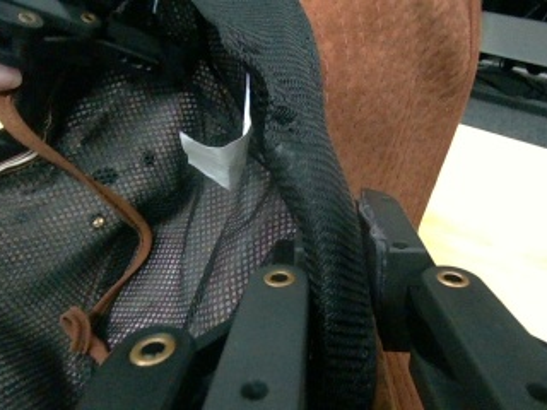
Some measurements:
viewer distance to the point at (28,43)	0.119 m
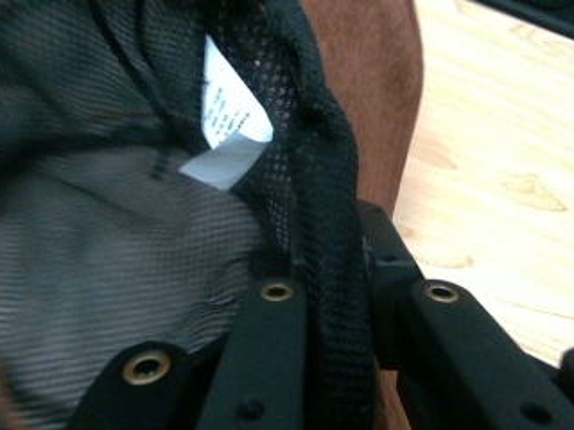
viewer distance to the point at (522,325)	0.183 m
